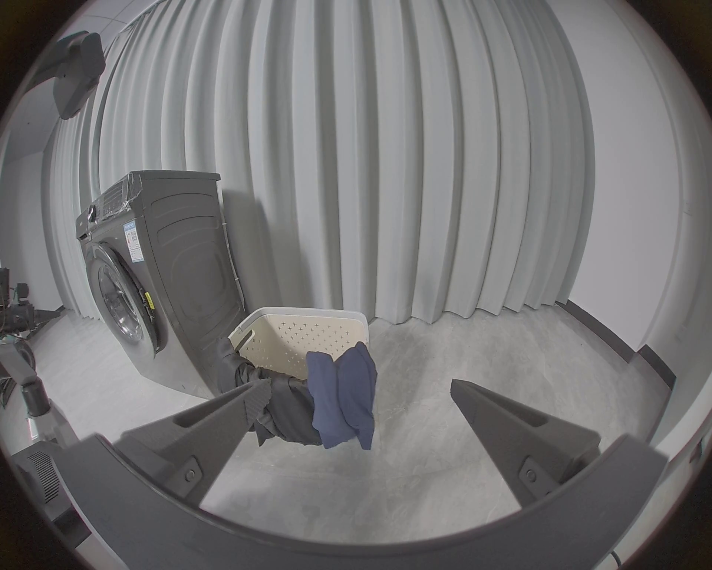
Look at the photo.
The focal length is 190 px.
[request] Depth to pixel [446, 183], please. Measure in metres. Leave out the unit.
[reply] 0.756
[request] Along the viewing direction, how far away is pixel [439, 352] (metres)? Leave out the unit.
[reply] 0.868
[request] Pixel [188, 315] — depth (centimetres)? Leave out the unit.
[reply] 50.1
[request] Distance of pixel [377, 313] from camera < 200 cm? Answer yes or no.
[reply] yes
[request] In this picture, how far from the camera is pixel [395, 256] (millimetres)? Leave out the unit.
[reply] 917
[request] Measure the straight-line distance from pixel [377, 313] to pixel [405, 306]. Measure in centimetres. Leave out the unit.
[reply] 16.9
